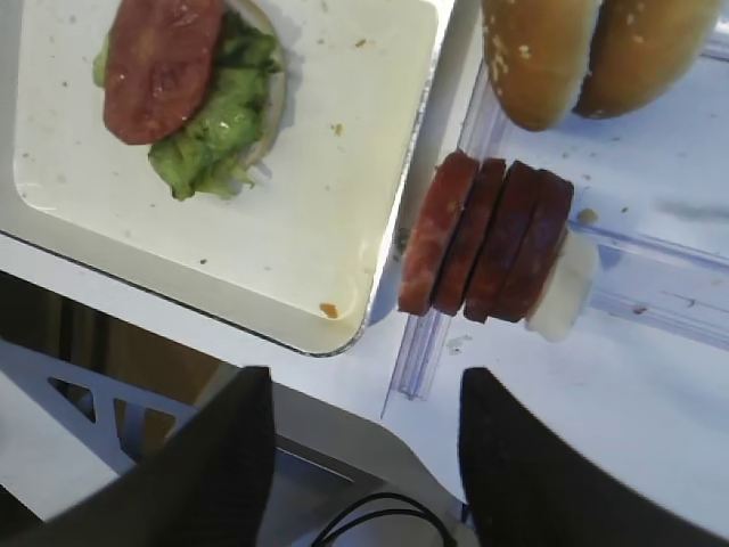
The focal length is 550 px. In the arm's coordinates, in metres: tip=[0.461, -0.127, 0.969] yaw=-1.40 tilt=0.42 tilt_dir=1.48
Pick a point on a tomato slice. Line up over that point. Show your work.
Tomato slice: pixel (161, 39)
Spot straight below the gripper: (467, 284)
Gap right in the picture ≈ -0.147 m
Gap up in the picture ≈ 0.089 m
Picture right, in the arm's axes = (cos(yaw), sin(yaw)) = (cos(-1.40), sin(-1.40)) = (0.170, -0.985)
Picture up, in the arm's axes = (-sin(yaw), cos(yaw)) = (0.985, 0.170)
Move = gap right × picture right + gap up × picture up = -0.147 × (0.170, -0.985) + 0.089 × (0.985, 0.170) = (0.063, 0.160) m
Goal = tip + move = (0.461, -0.127) + (0.063, 0.160) = (0.524, 0.033) m
Distance to move = √(0.063² + 0.160²) = 0.172 m
Lined up before the move (within 0.02 m)? 0.172 ≥ 0.02, so no
